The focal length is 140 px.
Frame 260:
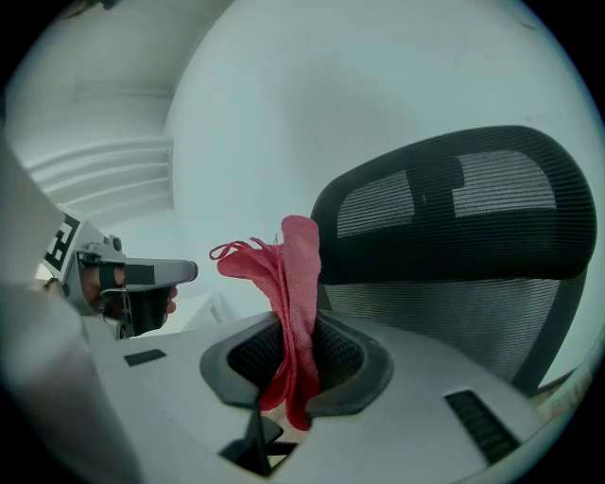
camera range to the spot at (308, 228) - 11.0 cm
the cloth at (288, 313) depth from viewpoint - 8.8 cm
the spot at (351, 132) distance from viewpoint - 24.8 cm
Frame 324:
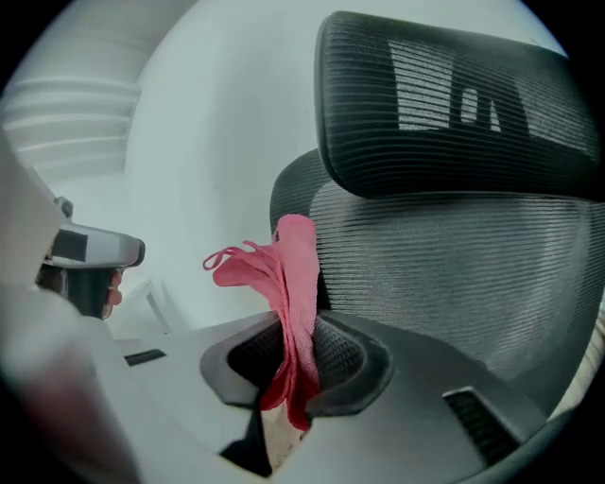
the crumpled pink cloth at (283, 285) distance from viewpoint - 9.3 cm
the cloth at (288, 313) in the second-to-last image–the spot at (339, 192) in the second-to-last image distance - 15.8 cm
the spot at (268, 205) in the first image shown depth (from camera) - 42.9 cm
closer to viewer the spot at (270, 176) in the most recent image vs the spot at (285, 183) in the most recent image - the spot at (285, 183) in the most recent image
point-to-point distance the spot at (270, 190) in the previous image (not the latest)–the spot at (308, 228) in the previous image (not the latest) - 34.3 cm
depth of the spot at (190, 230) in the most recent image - 34.7 cm
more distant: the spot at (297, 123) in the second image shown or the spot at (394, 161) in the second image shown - the spot at (297, 123) in the second image shown
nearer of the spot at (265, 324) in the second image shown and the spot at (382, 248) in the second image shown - the spot at (265, 324) in the second image shown
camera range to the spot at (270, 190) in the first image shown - 40.8 cm
